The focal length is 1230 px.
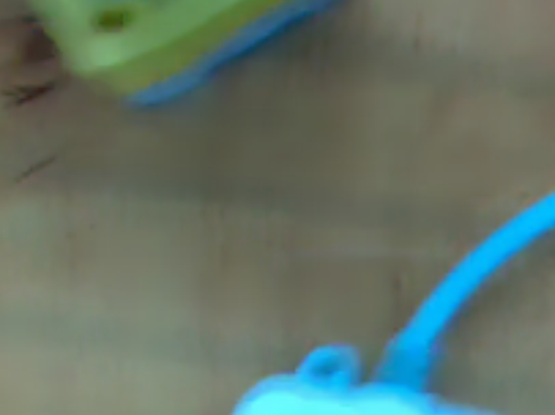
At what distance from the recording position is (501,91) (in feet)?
1.05

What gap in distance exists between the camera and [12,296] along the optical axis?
12.71 inches

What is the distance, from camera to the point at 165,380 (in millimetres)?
321

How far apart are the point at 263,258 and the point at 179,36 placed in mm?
82

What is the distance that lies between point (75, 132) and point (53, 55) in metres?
0.02

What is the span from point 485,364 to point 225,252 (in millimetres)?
73

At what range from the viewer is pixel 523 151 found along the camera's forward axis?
1.044 feet

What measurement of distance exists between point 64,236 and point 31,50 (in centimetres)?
4.8

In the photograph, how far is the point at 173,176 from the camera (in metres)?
0.32

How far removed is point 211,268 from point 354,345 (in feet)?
0.14

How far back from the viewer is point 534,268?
31.7 cm

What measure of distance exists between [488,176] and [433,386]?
0.06 m

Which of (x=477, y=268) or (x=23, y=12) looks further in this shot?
(x=23, y=12)

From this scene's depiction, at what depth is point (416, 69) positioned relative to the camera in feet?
1.05

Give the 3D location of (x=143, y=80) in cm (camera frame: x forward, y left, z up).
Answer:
(26.9, 2.8, 2.7)

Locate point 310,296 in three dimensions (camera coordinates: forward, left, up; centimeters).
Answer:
(31.9, -0.8, -2.3)

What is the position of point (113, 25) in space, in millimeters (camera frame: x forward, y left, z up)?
(257, 33, 36)

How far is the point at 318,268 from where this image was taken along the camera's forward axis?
320 mm

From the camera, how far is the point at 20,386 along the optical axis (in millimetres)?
322
